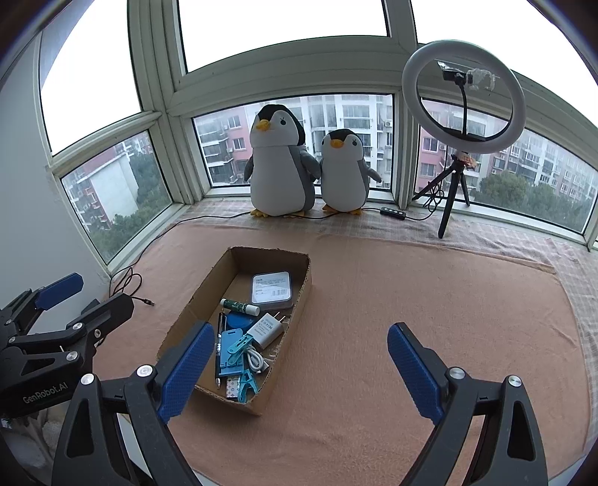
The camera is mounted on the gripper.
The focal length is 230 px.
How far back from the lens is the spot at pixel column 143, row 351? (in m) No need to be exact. It's about 0.34 metres away.
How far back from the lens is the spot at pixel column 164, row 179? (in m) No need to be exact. It's about 0.70 metres away.
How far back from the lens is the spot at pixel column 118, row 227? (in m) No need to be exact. It's about 0.55 metres away.
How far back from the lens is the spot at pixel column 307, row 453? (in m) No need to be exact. It's about 0.21 metres away.
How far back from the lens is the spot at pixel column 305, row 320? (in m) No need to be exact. It's about 0.37 metres away.
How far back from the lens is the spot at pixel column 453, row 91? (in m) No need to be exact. It's about 0.32 metres away.
